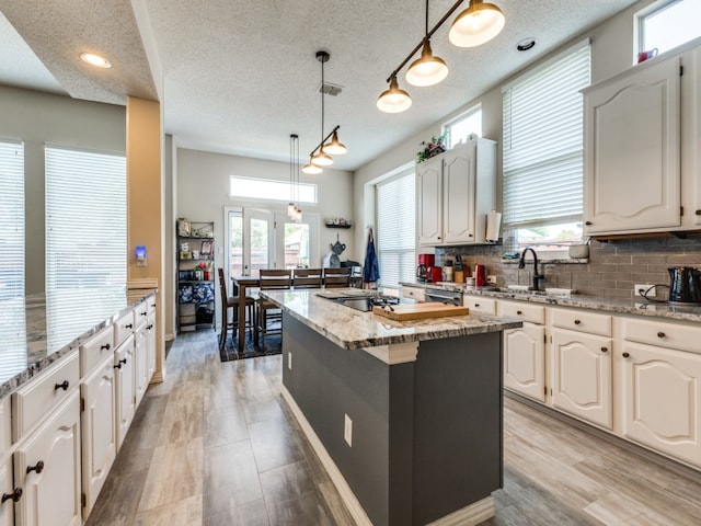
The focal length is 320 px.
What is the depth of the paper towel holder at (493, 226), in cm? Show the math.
Opposite edges: (494, 210), (491, 242)
Physical size ≈ 32.6 cm
Size in the image = √((494 − 491)² + (242 − 210)²) = 32 px
Depth = focal length × physical size ÷ size in the image = 320 × 32.6 ÷ 32 = 326.0 cm
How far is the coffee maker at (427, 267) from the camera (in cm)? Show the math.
Opposite edges: (427, 253), (425, 281)
Physical size ≈ 37.6 cm
Size in the image = √((427 − 425)² + (281 − 253)²) = 28 px
Depth = focal length × physical size ÷ size in the image = 320 × 37.6 ÷ 28 = 429.7 cm
